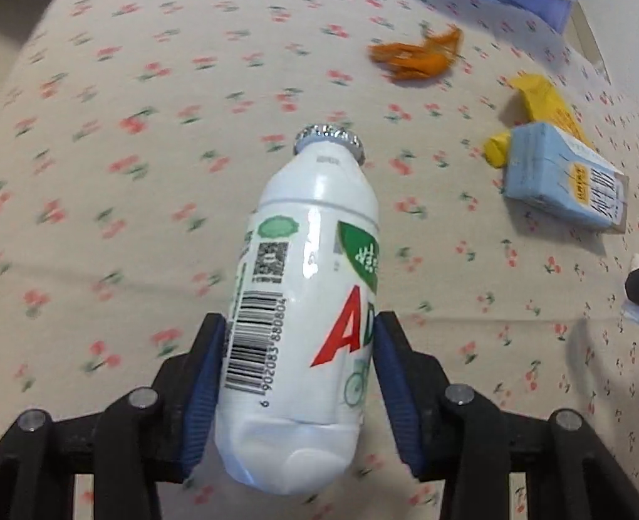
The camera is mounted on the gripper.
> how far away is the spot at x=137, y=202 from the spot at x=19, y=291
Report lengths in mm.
75 millimeters
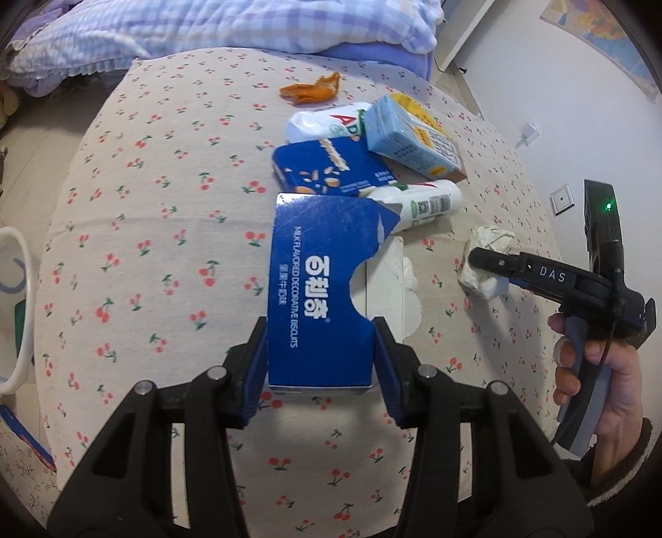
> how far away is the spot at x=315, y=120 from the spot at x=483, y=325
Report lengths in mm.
250 millimeters
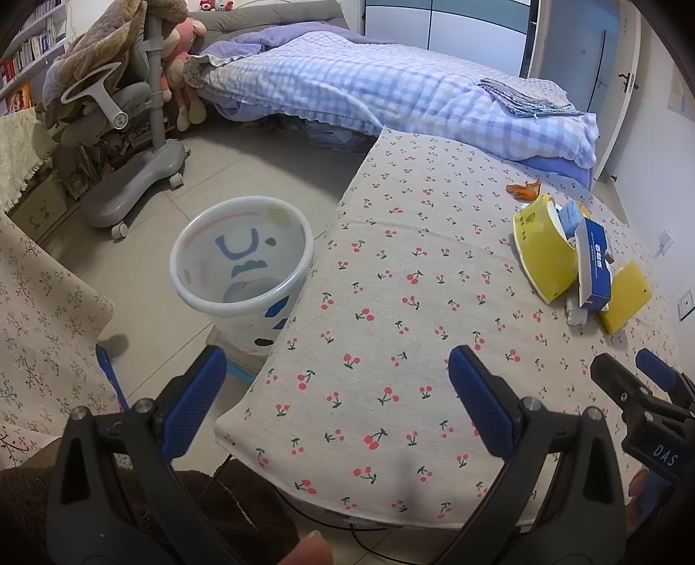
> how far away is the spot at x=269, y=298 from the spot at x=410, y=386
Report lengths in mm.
160 millimeters
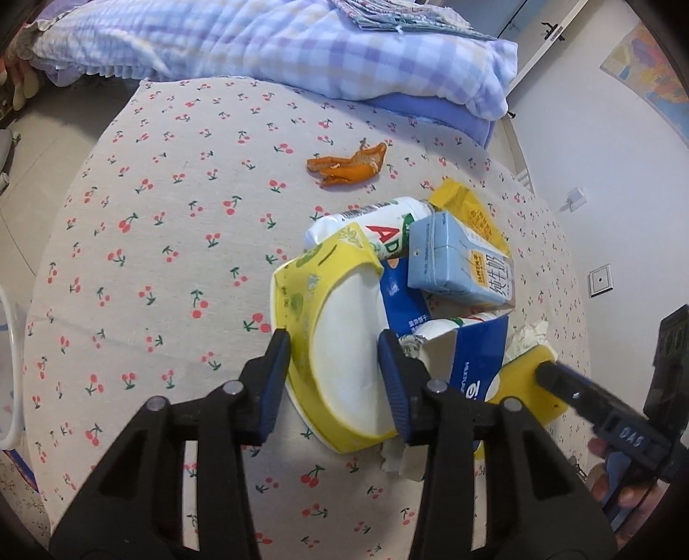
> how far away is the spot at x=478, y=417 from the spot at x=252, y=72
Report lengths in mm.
392 millimeters
